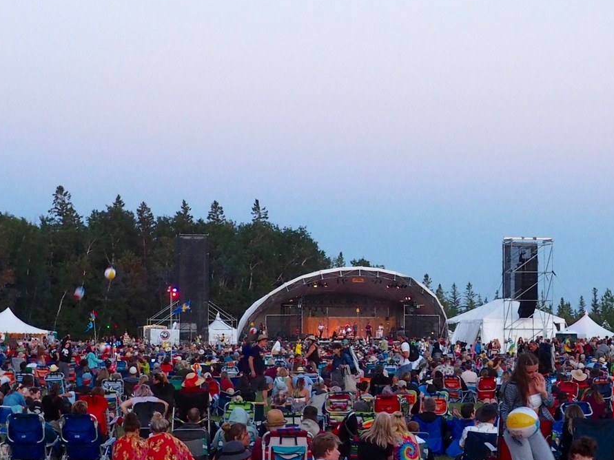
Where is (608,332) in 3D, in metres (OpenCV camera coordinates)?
(11.71, 3.98, 43.48)

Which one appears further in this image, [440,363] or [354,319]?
[354,319]

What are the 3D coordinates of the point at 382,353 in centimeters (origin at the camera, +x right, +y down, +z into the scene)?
(228, 372, 3384)

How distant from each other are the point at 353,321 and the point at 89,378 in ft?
144

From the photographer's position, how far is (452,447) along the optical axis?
1342 cm

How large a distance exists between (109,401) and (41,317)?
57705 mm

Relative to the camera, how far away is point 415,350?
34974 millimetres

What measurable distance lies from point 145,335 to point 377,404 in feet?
122

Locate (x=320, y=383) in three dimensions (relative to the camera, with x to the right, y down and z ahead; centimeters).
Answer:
(23, 261, 1914)

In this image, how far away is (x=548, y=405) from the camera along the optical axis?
41.6ft

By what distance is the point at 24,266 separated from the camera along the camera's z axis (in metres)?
71.0

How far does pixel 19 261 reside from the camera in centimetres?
7062

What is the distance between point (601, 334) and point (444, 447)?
30532 millimetres

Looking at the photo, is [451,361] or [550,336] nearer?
[451,361]

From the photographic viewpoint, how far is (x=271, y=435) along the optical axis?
990 centimetres

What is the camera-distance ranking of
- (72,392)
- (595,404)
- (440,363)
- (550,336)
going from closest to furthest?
1. (595,404)
2. (72,392)
3. (440,363)
4. (550,336)

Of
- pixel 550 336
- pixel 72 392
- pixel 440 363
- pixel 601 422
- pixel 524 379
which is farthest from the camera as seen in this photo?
pixel 550 336

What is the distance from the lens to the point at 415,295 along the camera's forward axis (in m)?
58.7

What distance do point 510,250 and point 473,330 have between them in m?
5.43

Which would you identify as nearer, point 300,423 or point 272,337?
point 300,423

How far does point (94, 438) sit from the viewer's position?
12.3 metres

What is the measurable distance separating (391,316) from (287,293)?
7820 mm

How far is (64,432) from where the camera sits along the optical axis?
12190 millimetres
